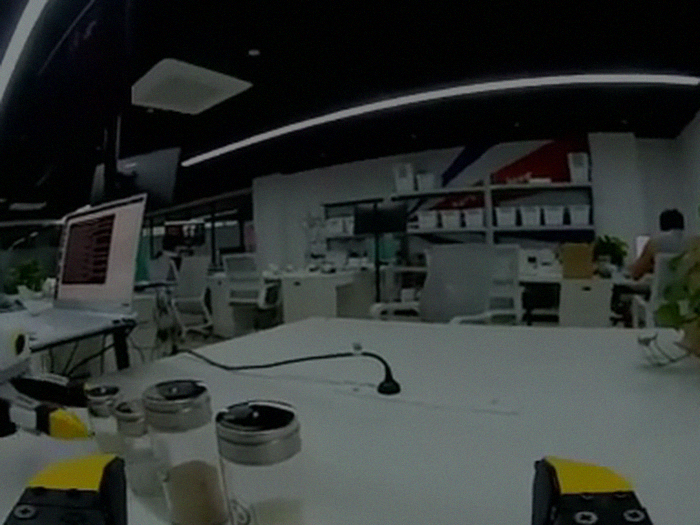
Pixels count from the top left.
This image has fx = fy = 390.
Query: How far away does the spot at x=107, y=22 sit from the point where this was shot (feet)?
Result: 1.8 feet
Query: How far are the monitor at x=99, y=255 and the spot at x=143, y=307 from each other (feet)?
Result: 4.8 feet
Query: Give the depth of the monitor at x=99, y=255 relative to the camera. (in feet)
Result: 2.4 feet
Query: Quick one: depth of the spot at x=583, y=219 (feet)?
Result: 14.0 feet
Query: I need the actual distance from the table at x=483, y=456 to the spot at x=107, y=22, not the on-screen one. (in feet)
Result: 3.1 feet
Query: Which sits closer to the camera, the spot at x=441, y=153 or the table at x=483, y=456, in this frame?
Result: the table at x=483, y=456
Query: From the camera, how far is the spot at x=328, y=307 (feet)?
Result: 12.9 feet
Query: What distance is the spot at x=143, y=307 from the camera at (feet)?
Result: 6.6 feet
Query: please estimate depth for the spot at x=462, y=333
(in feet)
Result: 3.3 feet
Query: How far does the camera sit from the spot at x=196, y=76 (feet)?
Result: 9.3 feet
